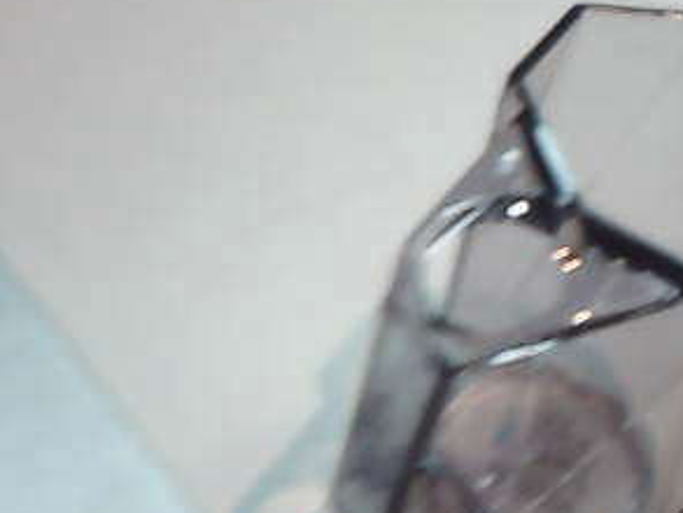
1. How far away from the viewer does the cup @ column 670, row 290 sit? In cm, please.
15.3
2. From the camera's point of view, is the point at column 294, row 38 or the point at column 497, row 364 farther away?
point at column 294, row 38
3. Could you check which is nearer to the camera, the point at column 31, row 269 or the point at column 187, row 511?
point at column 187, row 511
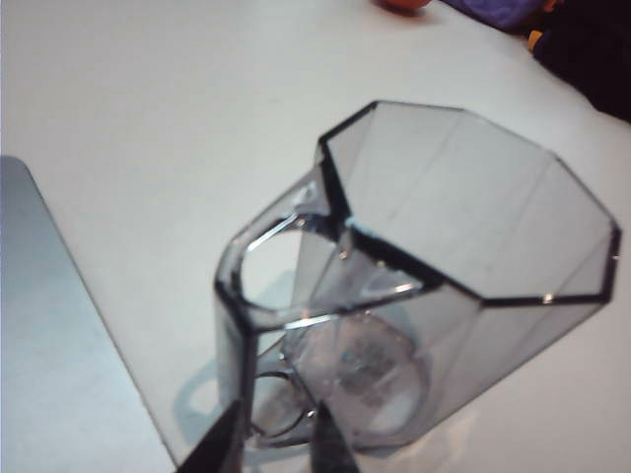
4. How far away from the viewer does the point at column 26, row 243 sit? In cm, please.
17.0
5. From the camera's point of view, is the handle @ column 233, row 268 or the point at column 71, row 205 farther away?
point at column 71, row 205
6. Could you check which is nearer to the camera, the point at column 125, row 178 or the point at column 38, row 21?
point at column 125, row 178
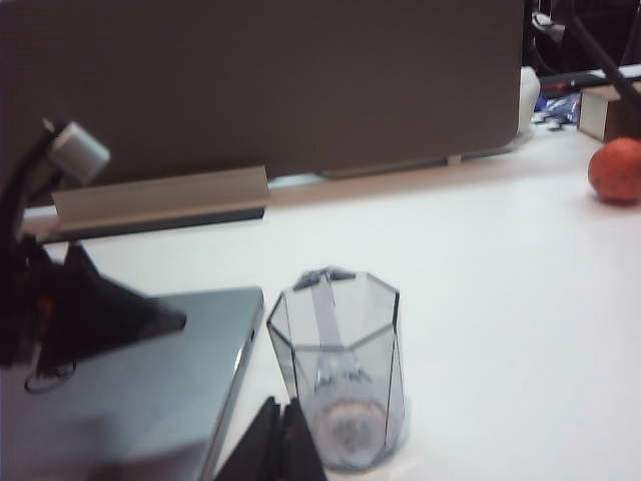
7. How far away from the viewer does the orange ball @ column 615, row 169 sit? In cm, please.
54.5
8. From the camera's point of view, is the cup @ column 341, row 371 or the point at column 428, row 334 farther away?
point at column 428, row 334
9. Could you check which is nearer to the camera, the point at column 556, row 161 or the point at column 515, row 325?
point at column 515, row 325
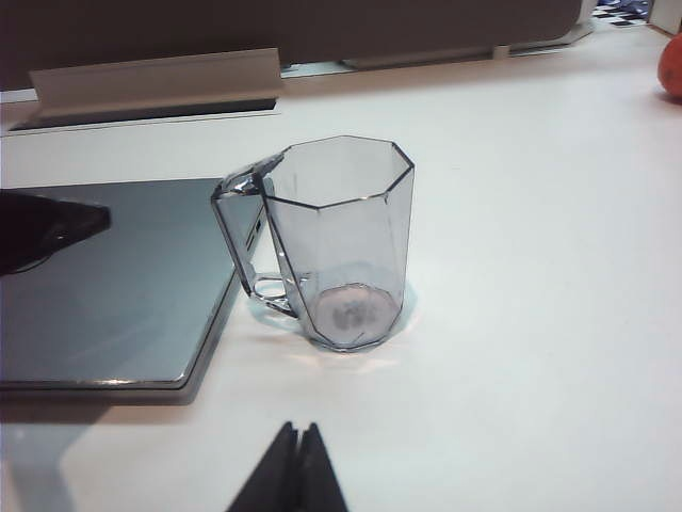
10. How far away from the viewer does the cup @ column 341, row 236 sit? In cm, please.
22.9
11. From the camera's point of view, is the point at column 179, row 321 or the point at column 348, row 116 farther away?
point at column 348, row 116
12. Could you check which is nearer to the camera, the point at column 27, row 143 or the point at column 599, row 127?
point at column 599, row 127
